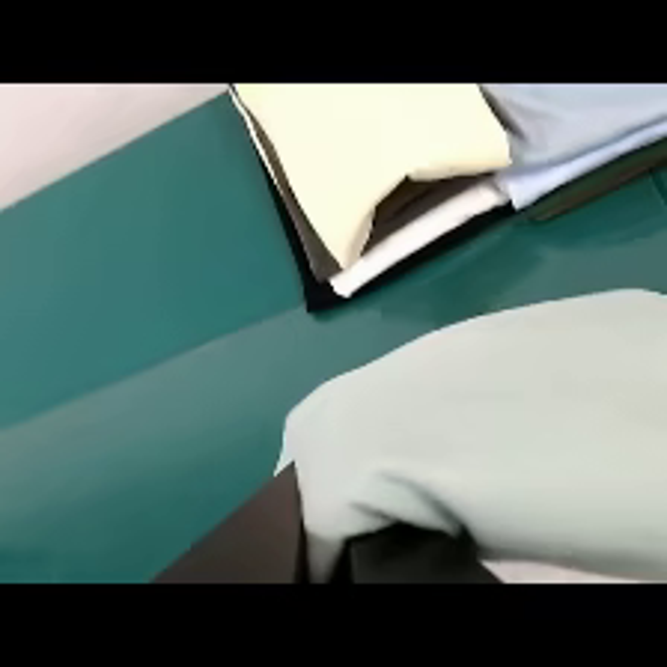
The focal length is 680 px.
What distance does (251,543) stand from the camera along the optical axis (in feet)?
0.383
